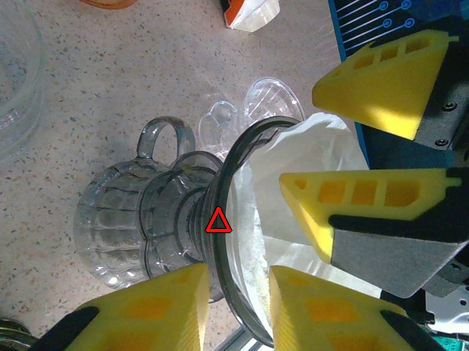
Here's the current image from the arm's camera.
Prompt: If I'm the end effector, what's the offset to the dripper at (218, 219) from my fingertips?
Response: 7 mm to the left, 16 mm up, 11 mm forward

